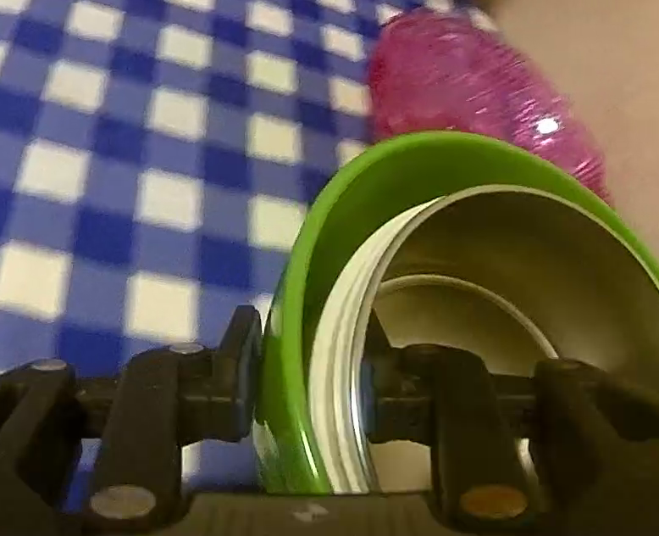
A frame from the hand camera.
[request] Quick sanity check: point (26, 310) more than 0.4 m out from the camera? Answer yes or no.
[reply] no
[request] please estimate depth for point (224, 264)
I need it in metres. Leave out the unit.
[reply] 0.279
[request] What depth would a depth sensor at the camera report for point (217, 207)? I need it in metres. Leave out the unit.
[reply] 0.293
